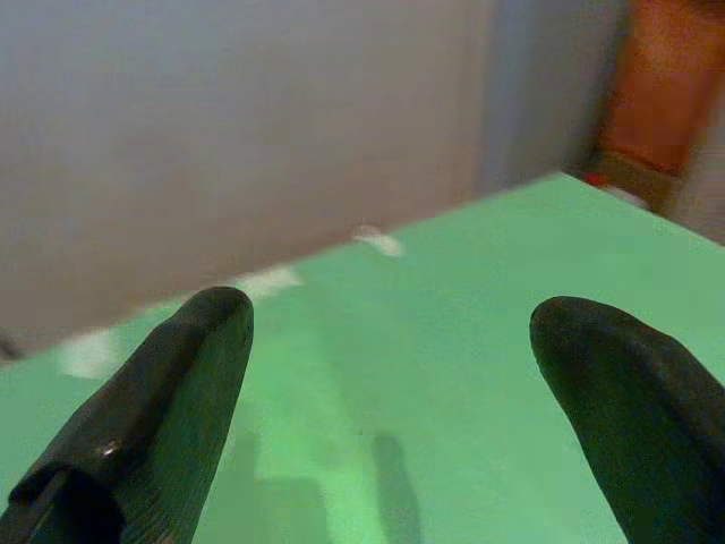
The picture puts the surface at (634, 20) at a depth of 81.6 centimetres.
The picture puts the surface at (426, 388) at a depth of 27.8 centimetres.
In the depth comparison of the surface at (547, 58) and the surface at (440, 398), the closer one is the surface at (440, 398).
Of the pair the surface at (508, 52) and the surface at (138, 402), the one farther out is the surface at (508, 52).
